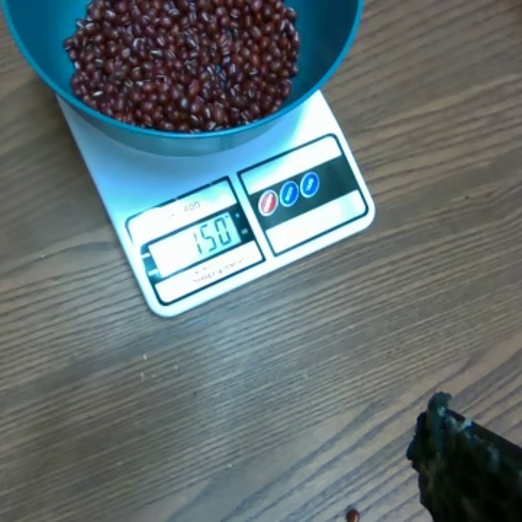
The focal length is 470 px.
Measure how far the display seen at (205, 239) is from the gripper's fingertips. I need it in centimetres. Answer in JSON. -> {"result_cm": 19}
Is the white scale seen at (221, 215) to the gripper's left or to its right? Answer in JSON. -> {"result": "right"}
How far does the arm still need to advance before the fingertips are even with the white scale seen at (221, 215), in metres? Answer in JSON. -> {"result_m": 0.19}
